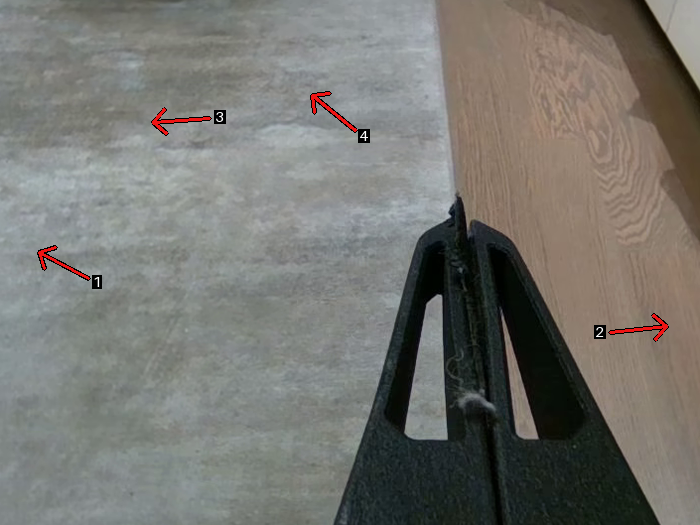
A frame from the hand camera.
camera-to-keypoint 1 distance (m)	1.1
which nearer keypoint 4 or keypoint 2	keypoint 2
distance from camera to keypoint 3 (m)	1.4
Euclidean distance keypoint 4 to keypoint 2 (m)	0.9
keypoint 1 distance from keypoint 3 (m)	0.4
